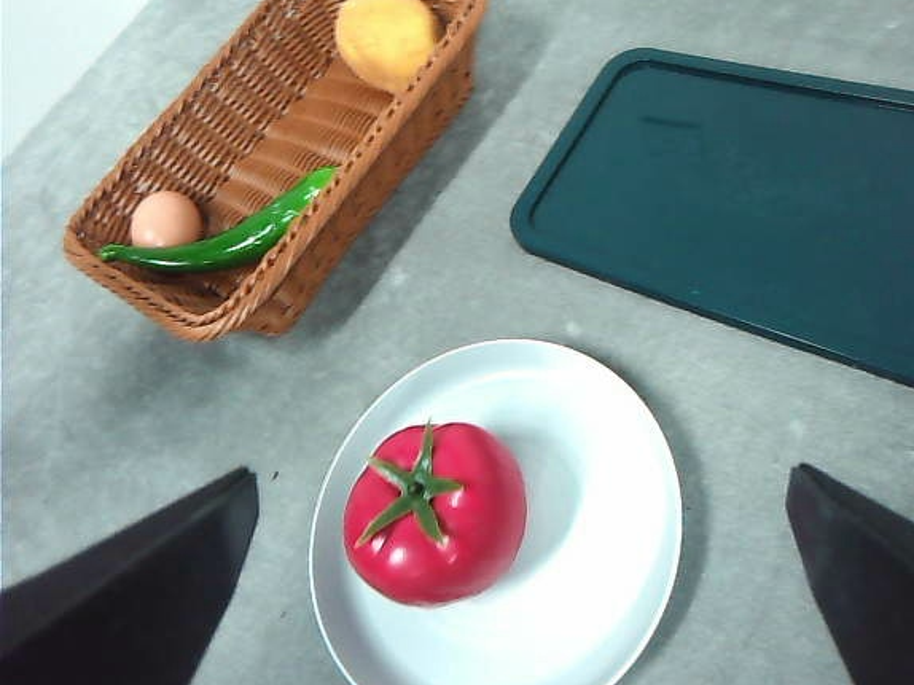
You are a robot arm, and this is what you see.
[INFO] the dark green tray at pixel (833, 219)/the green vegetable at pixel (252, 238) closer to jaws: The dark green tray
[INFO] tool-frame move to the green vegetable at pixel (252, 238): Left by 171 mm; down by 47 mm; forward by 339 mm
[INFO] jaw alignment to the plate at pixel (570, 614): Right by 21 mm; down by 166 mm
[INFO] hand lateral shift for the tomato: Left by 36 mm
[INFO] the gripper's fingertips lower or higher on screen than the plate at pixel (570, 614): Higher
